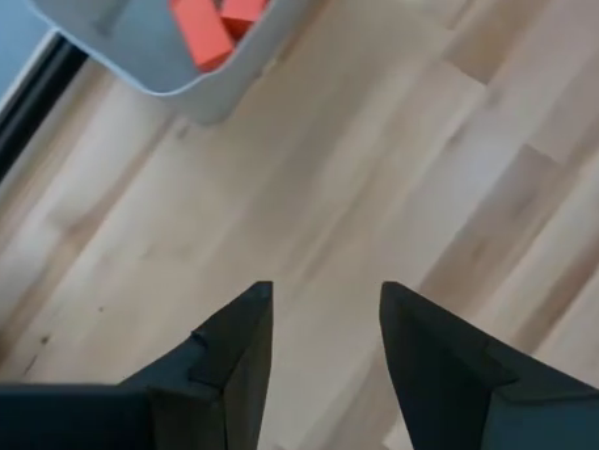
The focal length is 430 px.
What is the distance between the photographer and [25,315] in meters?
0.329

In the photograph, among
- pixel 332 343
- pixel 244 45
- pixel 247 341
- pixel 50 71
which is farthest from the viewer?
pixel 50 71

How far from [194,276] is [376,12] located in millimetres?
238

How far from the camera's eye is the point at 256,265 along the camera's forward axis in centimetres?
31.0

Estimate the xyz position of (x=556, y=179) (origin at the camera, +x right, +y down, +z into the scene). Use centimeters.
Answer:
(17.5, -3.1, 29.0)

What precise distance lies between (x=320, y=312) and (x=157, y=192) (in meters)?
0.152

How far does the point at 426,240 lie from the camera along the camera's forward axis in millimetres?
296

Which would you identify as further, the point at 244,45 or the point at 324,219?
the point at 324,219

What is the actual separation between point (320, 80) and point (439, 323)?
26.6 cm

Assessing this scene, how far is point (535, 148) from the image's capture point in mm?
293

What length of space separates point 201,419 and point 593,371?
1.039 feet

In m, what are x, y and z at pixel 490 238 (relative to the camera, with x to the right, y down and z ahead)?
(0.131, 0.009, 0.291)

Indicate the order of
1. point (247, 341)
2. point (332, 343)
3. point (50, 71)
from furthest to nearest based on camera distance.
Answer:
point (50, 71) > point (332, 343) > point (247, 341)

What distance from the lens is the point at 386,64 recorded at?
311 millimetres

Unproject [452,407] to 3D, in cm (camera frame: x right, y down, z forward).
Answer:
(2.6, 3.0, 7.0)

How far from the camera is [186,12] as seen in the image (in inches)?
11.77

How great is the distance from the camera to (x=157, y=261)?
31.9cm

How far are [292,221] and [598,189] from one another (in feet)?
0.684

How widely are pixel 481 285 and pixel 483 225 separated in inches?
1.63

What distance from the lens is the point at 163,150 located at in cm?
32.5

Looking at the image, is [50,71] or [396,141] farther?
[50,71]

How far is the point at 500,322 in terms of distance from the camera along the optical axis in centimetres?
28.6

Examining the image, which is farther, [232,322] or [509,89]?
[509,89]
